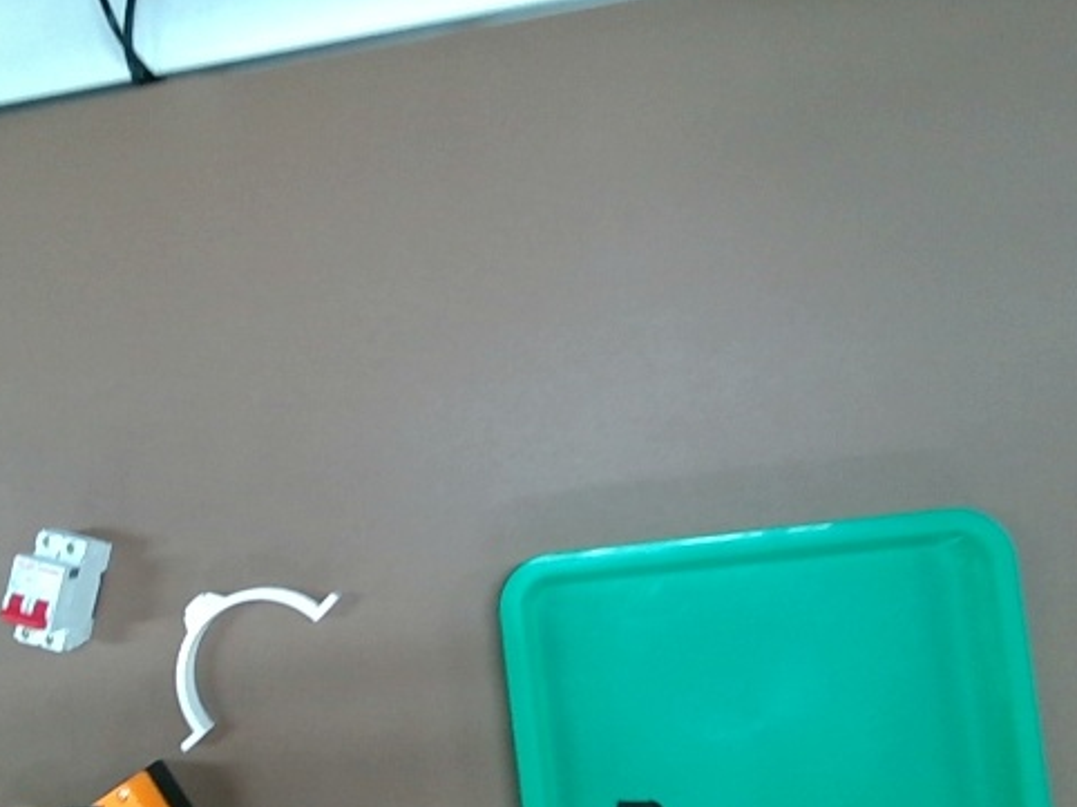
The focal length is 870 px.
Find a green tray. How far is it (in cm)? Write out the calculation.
Position in the image: (1015, 638)
Edges: (516, 767), (1038, 707)
Size in pixels = √((1038 - 516)² + (767 - 707)²) = 525 px
Physical size ≈ 33.2 cm
Depth = focal length · physical size / size in pixels = 870 · 33.2 / 525 = 55.0 cm
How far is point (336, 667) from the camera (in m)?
0.611
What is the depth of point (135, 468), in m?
0.626
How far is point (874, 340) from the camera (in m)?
0.577
